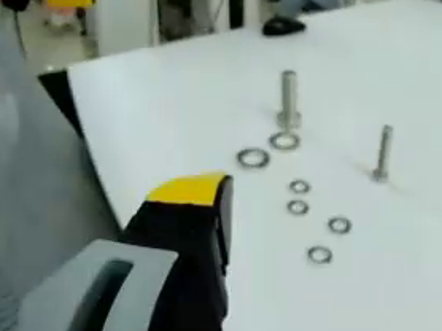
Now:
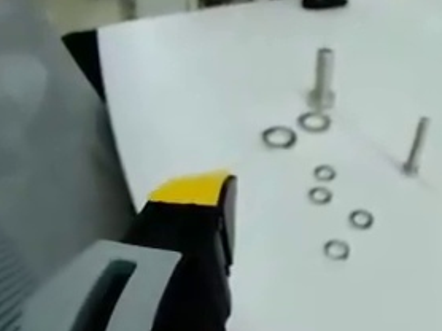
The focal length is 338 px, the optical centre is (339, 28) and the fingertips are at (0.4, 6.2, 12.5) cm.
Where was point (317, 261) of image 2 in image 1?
[301, 266]
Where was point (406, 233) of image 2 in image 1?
[384, 236]
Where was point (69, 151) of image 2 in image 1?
[52, 186]
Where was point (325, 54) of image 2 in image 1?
[289, 77]
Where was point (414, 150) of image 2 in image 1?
[382, 157]
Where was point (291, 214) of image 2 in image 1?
[273, 225]
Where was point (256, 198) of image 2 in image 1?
[242, 210]
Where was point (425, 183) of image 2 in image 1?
[395, 188]
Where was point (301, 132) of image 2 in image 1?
[273, 152]
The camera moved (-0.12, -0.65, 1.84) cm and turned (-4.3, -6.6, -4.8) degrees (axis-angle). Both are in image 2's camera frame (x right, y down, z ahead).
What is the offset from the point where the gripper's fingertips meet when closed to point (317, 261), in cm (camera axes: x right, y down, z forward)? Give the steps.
In image 1: (301, 266)
Lens distortion: too large to triangulate
Depth: about 18.9 cm
Right of the camera: about -1.5 cm
Down from the camera: about 15.7 cm
Offset = (right, down, depth) - fingertips = (-1.5, 15.7, 18.9) - (0.4, 6.2, 12.5) = (-1.9, 9.5, 6.4) cm
Between the fingers? no
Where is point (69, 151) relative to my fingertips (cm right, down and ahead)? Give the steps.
In image 1: (52, 186)
Lens distortion: too large to triangulate
Depth: about 20.8 cm
Right of the camera: about -23.6 cm
Down from the camera: about 10.7 cm
Offset = (right, down, depth) - fingertips = (-23.6, 10.7, 20.8) - (0.4, 6.2, 12.5) = (-24.0, 4.5, 8.3) cm
Between the fingers? no
